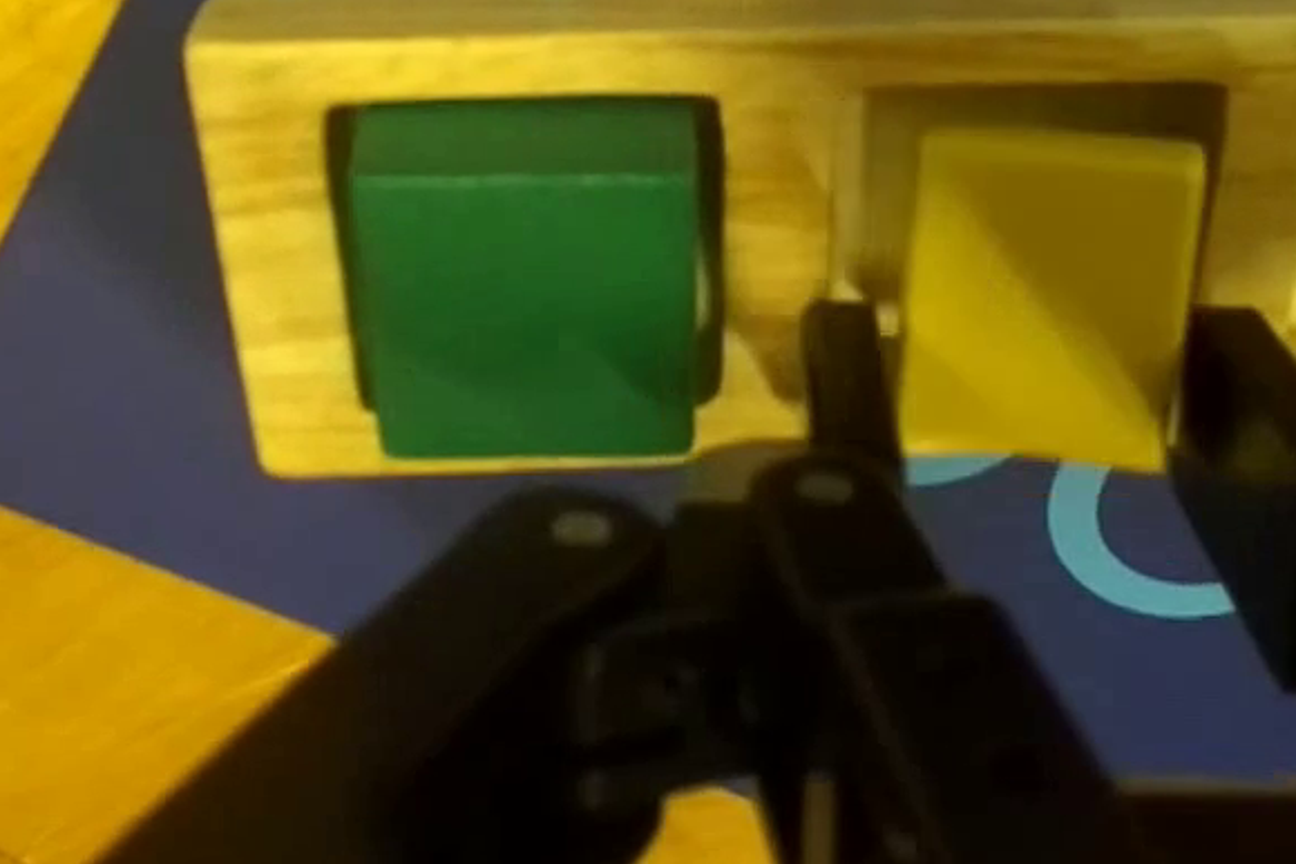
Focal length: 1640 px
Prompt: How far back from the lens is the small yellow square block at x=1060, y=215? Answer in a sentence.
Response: From where the picture was taken, the small yellow square block at x=1060, y=215 is about 158 mm away.

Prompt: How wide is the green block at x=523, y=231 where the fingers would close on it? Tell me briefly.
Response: The green block at x=523, y=231 is roughly 33 mm across.

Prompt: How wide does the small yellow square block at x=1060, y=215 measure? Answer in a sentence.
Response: To grasp the small yellow square block at x=1060, y=215, the gripper must open about 28 mm.

